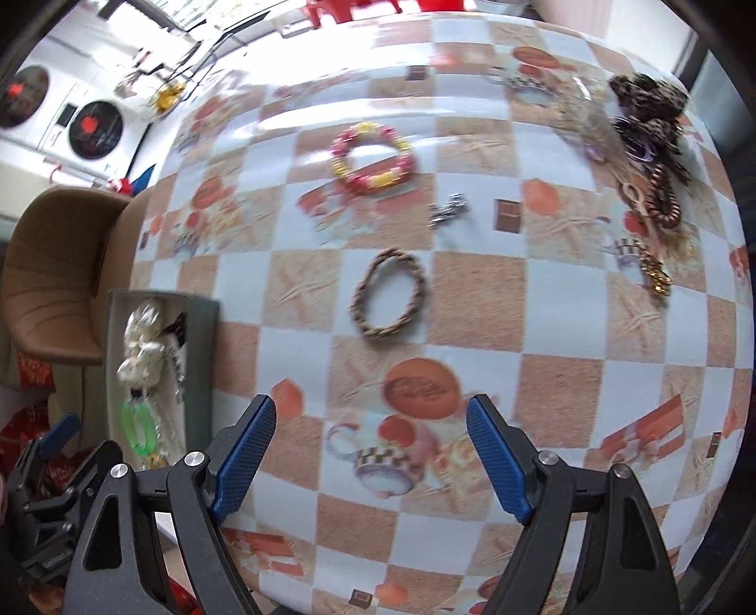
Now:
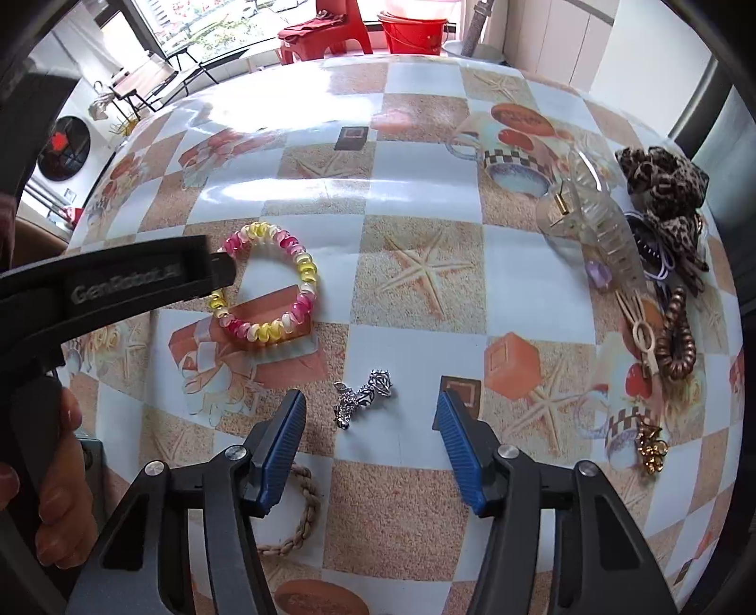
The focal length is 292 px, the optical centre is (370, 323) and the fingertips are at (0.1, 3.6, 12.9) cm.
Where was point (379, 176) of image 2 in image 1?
[439, 95]
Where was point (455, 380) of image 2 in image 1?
[503, 201]
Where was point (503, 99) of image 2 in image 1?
[520, 44]
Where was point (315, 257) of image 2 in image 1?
[408, 139]
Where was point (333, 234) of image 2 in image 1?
[417, 128]
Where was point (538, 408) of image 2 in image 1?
[561, 222]
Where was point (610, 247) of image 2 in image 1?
[601, 136]
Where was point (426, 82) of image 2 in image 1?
[462, 33]
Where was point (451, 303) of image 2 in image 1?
[496, 161]
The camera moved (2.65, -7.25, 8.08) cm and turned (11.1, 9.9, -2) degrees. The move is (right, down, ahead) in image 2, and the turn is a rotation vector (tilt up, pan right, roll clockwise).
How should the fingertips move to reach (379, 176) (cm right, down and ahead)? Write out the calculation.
Same point in image 1: (439, 95)
Lens distortion: too large to triangulate
Depth by eye ≈ 16.1 cm
Right of the camera ≈ 0.5 cm
Down from the camera ≈ -8.9 cm
Offset = (right, down, depth) − fingertips = (0.5, -8.9, 16.1) − (0.1, 3.6, 12.9) = (0.4, -12.5, 3.2) cm
If I closed now, would that point be between the fingertips? no
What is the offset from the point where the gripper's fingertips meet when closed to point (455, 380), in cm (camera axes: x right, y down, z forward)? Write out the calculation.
Same point in image 1: (503, 201)
Lens distortion: too large to triangulate
Depth by eye ≈ 12.7 cm
Right of the camera ≈ 3.9 cm
Down from the camera ≈ 2.6 cm
Offset = (right, down, depth) − fingertips = (3.9, 2.6, 12.7) − (0.1, 3.6, 12.9) = (3.8, -1.0, -0.2) cm
If I closed now, would that point be between the fingertips? maybe
